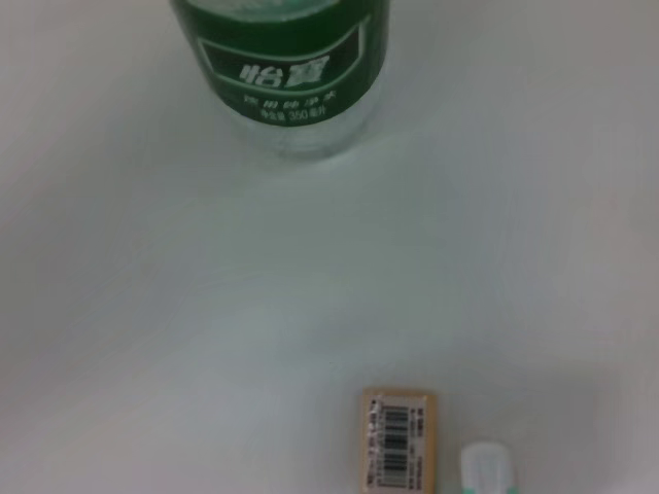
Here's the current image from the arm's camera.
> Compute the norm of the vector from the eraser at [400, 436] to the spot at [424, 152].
~9.5 cm
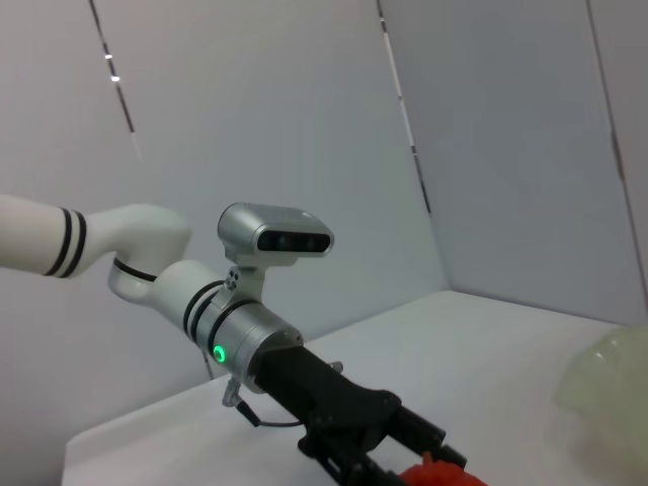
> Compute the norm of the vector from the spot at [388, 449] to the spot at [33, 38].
~64.8 cm
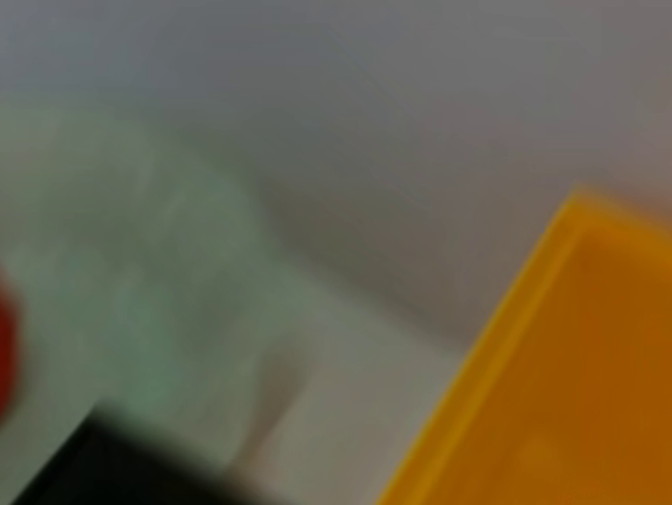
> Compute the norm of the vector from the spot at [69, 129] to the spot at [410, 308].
~18.7 cm
